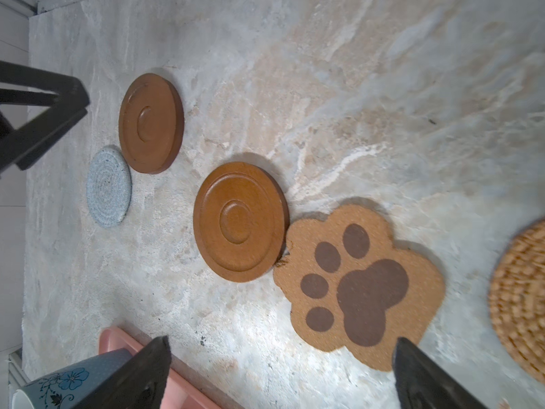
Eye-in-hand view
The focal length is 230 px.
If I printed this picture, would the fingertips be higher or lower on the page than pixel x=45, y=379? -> higher
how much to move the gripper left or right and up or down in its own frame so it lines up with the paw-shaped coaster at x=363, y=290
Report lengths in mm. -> right: 70 mm and down: 38 mm
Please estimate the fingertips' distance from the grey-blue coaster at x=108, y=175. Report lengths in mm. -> 351 mm
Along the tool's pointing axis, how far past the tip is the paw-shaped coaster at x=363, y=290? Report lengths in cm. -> 7.4 cm
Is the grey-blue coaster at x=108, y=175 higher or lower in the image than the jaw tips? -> higher
